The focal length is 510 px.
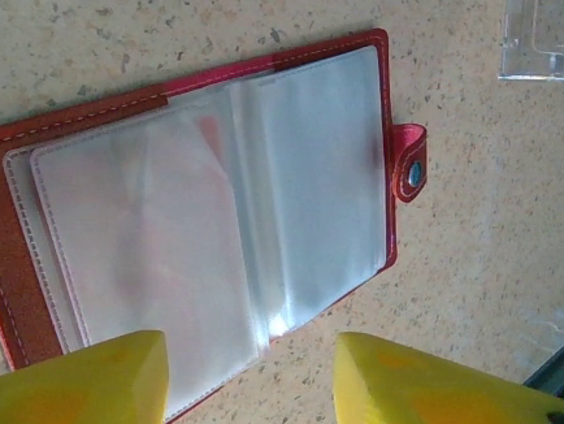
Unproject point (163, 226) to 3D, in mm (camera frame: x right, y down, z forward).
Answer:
(-34, 4, 144)

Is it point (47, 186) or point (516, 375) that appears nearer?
point (47, 186)

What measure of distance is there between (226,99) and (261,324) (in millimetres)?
79

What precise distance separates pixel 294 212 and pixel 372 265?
0.057 m

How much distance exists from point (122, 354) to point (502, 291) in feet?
1.040

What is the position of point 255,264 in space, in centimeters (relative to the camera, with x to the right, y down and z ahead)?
(-0.9, 1.7, 17.0)

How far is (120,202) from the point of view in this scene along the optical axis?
0.136 meters

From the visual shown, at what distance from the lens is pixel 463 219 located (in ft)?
0.931

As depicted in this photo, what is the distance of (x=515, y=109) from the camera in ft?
0.973

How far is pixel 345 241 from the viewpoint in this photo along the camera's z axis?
7.80 inches

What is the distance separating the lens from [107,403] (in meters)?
0.065

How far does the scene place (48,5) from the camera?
0.371 ft

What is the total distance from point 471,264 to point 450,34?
136mm

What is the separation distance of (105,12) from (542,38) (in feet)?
0.851

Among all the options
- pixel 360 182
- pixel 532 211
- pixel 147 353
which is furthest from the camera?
pixel 532 211

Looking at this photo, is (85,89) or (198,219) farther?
(198,219)

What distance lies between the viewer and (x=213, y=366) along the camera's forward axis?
0.555ft

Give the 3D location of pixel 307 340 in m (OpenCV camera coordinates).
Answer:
(0.010, 0.052, 0.214)

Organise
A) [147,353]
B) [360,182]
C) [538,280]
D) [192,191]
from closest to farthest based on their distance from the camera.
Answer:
1. [147,353]
2. [192,191]
3. [360,182]
4. [538,280]

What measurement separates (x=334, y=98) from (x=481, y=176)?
0.146 meters

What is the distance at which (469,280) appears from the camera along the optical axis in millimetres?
307

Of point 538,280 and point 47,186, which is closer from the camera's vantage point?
point 47,186

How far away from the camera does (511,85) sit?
287 millimetres
